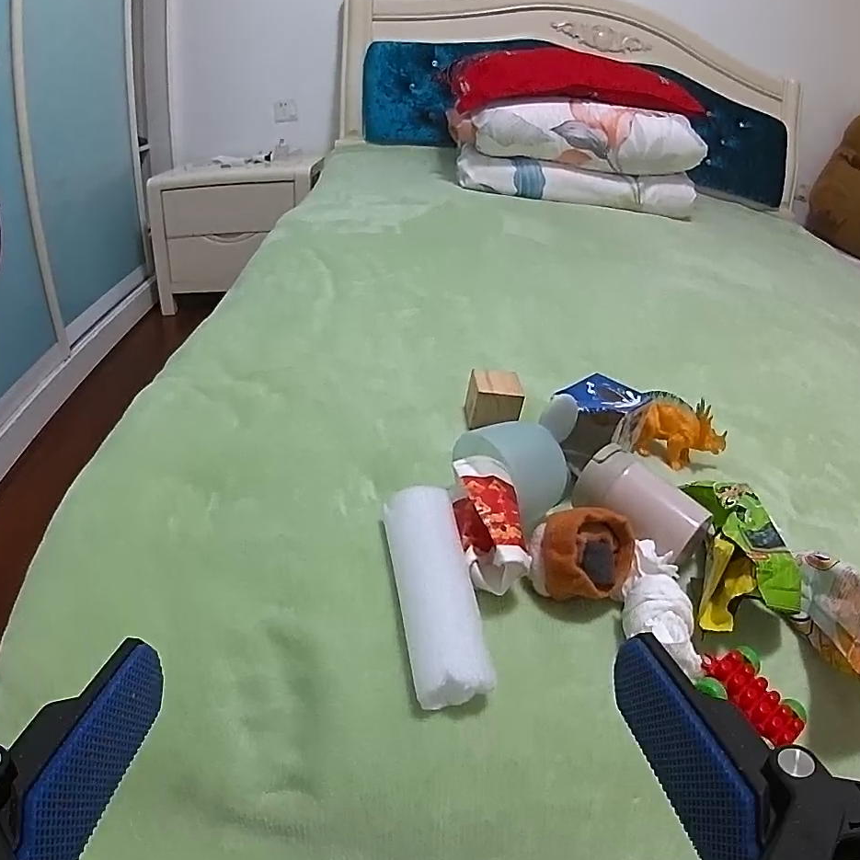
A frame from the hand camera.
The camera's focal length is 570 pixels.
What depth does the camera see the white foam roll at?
Maybe 26.7 cm.
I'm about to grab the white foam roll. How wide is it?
The white foam roll: about 3.5 cm.
